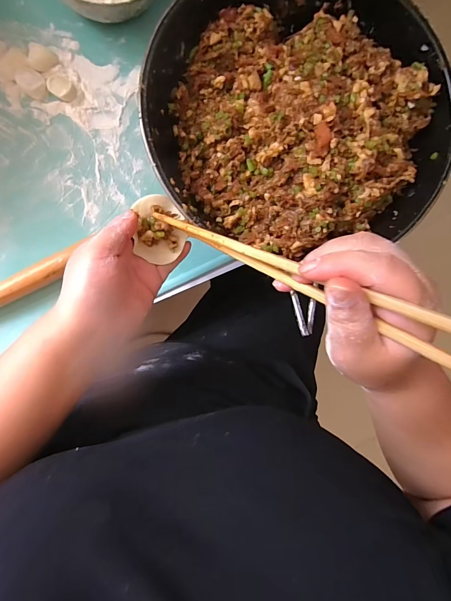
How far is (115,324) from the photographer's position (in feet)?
0.804

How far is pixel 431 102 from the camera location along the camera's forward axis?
0.346 metres

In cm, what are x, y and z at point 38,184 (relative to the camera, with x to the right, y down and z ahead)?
(-21.2, -13.2, 34.7)

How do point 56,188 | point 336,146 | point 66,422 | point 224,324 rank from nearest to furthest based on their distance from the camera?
1. point 66,422
2. point 336,146
3. point 56,188
4. point 224,324

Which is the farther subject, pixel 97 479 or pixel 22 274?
pixel 22 274

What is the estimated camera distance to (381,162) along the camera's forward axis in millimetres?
332

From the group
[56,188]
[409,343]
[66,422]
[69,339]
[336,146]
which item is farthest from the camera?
[56,188]

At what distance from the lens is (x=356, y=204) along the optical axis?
33.7 cm

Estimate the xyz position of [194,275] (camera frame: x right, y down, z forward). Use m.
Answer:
(-0.039, -0.031, 0.388)

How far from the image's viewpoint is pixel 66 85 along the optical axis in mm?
344

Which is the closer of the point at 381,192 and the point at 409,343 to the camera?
the point at 409,343

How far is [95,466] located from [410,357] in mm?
186

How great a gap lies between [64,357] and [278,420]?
15.9 centimetres

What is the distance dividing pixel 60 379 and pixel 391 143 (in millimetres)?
370

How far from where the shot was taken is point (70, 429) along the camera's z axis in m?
0.275

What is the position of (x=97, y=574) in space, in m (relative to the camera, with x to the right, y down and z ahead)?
(-0.058, 0.122, 0.148)

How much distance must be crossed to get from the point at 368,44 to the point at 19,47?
38.1cm

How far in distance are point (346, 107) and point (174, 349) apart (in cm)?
31.6

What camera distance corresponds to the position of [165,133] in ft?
1.073

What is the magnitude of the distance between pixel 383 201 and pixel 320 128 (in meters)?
0.103

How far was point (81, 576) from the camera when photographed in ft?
0.482

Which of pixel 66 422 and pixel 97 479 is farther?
pixel 66 422

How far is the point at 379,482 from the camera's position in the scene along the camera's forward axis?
0.233 m
